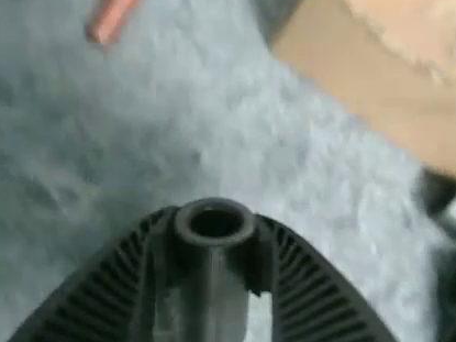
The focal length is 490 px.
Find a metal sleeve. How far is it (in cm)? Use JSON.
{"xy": [215, 229], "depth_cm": 12.2}
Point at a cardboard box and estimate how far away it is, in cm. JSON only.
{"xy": [435, 20], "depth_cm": 22.3}
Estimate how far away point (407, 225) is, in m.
0.18
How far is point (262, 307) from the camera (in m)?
0.16
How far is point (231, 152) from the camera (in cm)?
17.6
